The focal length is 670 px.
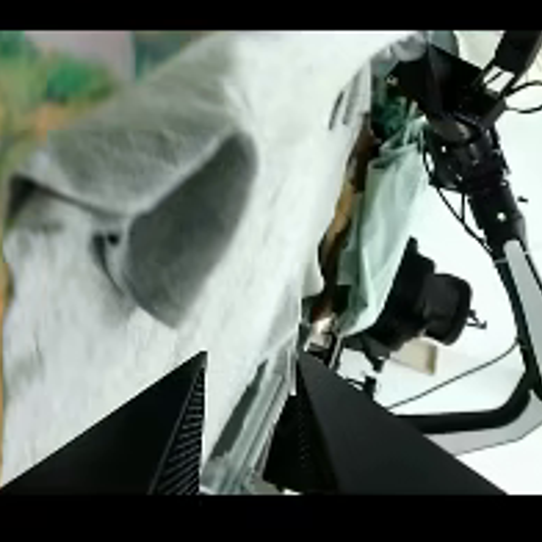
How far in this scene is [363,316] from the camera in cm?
101.4

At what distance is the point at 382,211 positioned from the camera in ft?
2.992

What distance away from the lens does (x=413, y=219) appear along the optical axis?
0.968m

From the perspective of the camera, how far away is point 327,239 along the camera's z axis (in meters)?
0.962

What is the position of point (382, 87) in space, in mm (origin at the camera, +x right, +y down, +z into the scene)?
(152, -250, 910)

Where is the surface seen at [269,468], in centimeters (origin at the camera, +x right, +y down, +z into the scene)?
(-0.2, 26.7, 89.4)

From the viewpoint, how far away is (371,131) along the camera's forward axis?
2.951 feet

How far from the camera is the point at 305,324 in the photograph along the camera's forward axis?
3.407ft

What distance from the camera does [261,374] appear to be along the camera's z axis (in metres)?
0.713

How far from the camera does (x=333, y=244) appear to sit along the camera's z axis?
97.5cm

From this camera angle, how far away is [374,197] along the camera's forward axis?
886mm
